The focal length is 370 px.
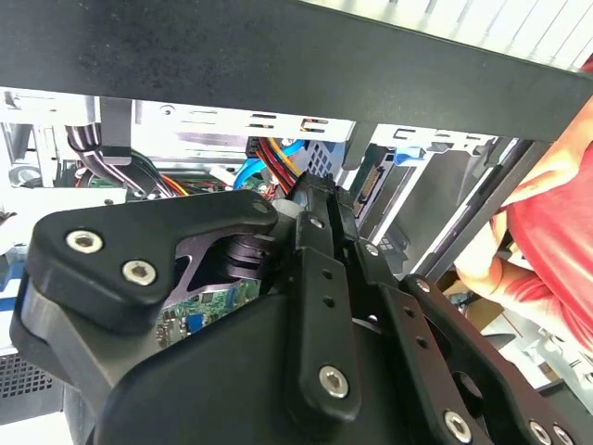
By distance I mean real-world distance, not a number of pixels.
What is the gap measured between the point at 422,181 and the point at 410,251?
5.9cm

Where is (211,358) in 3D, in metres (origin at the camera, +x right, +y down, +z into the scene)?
(-0.016, 0.026, 0.069)

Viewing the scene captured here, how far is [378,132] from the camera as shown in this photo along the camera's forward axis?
0.529 feet

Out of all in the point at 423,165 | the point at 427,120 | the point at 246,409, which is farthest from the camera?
the point at 423,165

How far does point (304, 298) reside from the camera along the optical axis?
0.084 meters

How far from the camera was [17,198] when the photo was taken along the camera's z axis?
13.0cm

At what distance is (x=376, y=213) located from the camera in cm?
23.0

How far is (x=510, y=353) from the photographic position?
211.8 centimetres

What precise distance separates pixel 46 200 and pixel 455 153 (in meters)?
0.237

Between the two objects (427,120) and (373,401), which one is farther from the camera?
(427,120)

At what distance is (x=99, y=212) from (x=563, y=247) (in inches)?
30.87

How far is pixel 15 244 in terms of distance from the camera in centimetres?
14.1

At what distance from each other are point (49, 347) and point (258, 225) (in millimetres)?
59

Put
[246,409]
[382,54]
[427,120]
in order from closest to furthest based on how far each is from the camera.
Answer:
[246,409], [382,54], [427,120]

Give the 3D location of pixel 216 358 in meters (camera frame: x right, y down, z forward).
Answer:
(-0.015, 0.026, 0.069)

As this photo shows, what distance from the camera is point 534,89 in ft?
0.556

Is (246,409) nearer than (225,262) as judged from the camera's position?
Yes

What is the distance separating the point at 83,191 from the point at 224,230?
71 mm

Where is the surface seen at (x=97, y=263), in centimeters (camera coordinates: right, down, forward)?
(-3.8, 0.8, 7.0)

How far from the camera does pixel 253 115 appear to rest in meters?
0.133

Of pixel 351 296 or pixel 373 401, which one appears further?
pixel 351 296

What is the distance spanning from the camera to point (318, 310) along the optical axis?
0.082m

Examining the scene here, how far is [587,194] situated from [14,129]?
77.0cm
